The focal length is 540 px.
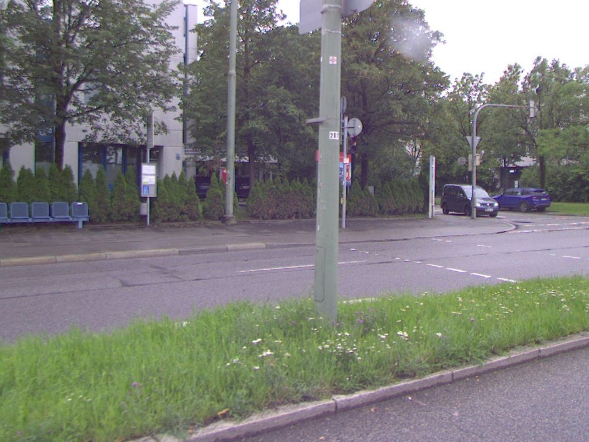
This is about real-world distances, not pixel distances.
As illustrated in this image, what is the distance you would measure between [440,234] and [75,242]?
428 inches

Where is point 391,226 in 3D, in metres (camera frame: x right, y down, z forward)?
(3.46, 0.18, 19.28)

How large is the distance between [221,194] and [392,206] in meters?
8.34

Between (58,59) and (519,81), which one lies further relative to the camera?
(519,81)

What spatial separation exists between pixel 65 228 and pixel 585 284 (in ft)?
45.2

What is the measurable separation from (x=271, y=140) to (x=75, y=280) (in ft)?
42.7

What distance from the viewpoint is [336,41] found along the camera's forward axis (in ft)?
14.4

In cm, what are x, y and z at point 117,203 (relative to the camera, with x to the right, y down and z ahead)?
(-563, -55, 1728)

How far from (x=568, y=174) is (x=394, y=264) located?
45.6 meters

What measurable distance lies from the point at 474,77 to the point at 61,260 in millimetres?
41579

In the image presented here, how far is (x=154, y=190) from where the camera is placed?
708 inches

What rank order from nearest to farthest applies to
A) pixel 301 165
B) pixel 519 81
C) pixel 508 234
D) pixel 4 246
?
pixel 4 246, pixel 508 234, pixel 301 165, pixel 519 81

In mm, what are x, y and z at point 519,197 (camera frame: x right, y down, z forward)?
(15979, -1583, 38218)

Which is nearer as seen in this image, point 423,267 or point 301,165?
point 423,267

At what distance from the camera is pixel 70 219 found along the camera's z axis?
16.8 metres

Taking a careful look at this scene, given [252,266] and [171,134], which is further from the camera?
[171,134]

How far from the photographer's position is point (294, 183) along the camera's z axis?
2088 cm

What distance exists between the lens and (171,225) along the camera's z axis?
690 inches

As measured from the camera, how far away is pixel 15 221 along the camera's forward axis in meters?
16.1

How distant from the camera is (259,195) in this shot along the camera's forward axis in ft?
65.5

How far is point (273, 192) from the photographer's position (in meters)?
20.3

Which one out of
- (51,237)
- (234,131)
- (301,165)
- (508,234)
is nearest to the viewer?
(51,237)

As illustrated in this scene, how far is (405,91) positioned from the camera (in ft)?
83.3
